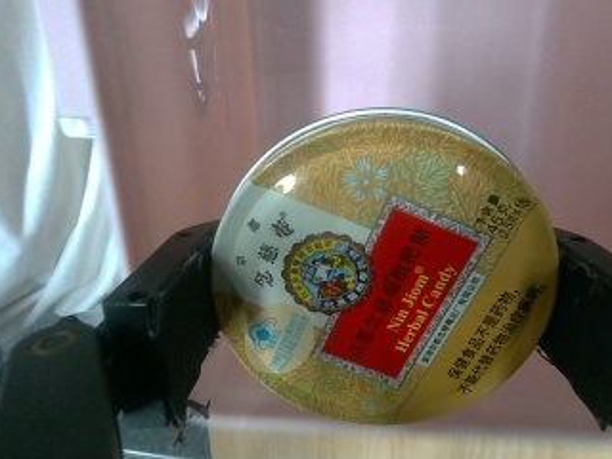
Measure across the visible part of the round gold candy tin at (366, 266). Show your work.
Physical size: about 6.8 cm
Edge pixels: (215, 266), (557, 266)
Size in pixels = 557 - 215 = 342 px
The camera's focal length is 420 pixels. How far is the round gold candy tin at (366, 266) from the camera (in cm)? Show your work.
Depth = focal length * physical size / size in pixels = 420 * 6.8 / 342 = 8.4 cm
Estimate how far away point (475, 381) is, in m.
0.089
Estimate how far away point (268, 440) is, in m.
0.296
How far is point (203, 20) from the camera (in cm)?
20.6
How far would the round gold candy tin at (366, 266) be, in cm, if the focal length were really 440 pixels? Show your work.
Depth = focal length * physical size / size in pixels = 440 * 6.8 / 342 = 8.7 cm
